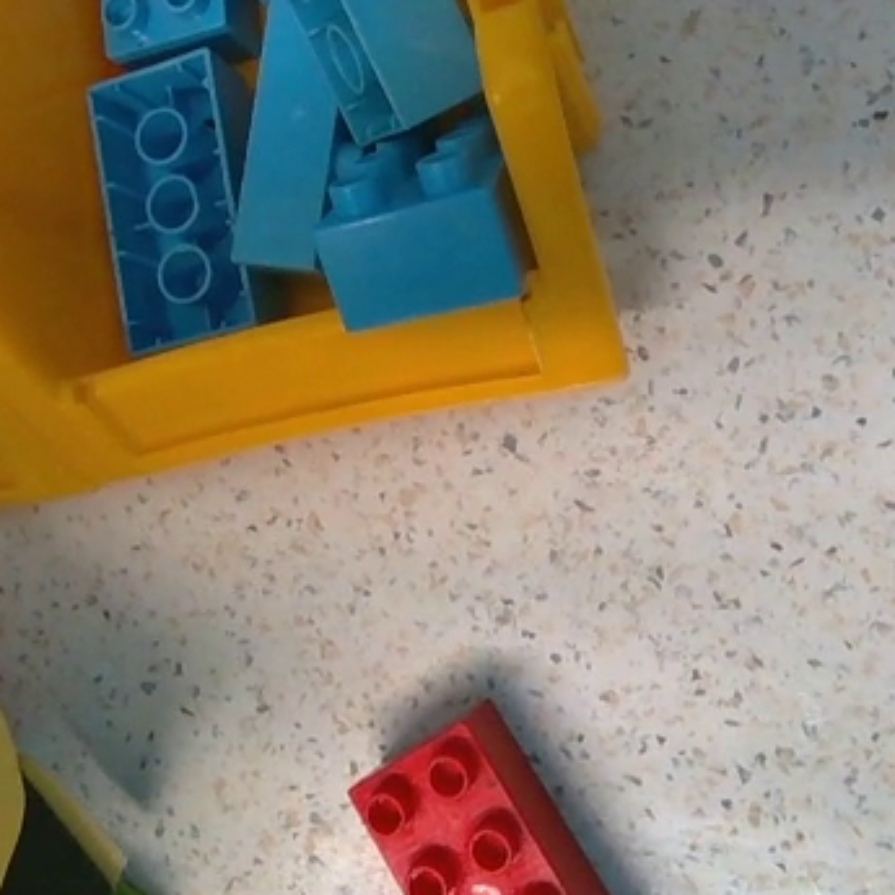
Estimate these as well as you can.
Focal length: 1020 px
Operator: Would a 1.4 inches advance of the TCP along its approach vector fall short of the red lego located at (494, 849)? True or false?
Robot: True
Operator: To center the red lego located at (494, 849) on the gripper's axis, what sideways and vertical motion is required? Roughly is fine. Reply in plain English.
Robot: Translate 0 inches right and 4 inches down.
